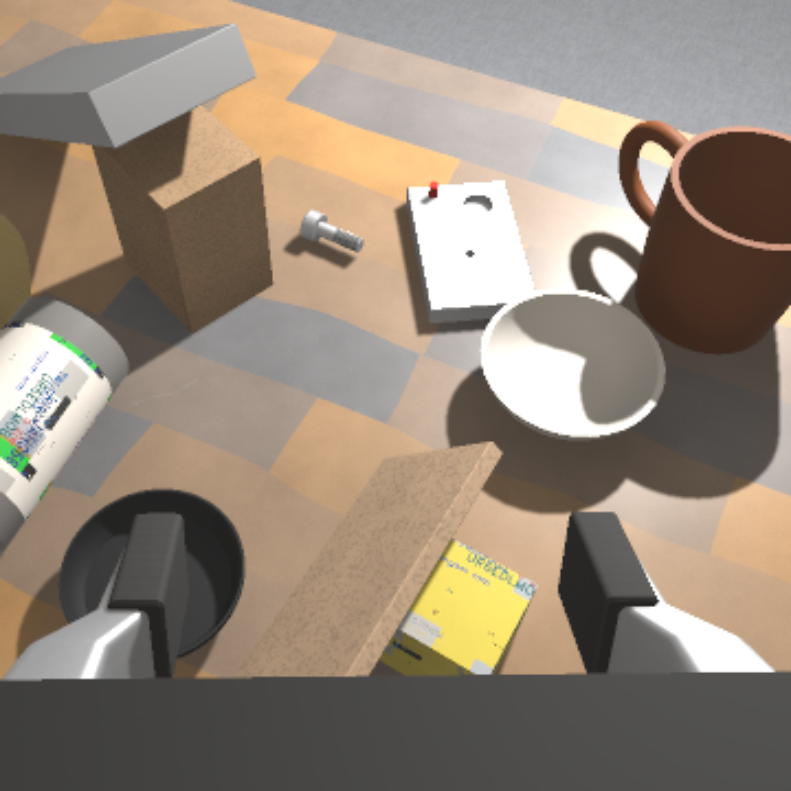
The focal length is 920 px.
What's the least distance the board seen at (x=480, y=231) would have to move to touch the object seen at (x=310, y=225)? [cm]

3 centimetres.

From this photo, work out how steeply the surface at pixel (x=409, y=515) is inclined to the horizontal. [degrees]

50 deg.

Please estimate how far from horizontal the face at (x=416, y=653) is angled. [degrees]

89 deg.

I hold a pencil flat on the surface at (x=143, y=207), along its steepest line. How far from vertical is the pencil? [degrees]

1 deg.

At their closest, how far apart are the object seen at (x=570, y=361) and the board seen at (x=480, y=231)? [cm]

1 centimetre.

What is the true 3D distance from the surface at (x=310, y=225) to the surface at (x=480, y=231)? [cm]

9 centimetres.

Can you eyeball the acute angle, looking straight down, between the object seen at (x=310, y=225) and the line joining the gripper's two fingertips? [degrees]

31 deg.

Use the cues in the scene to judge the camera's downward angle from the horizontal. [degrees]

56 deg.

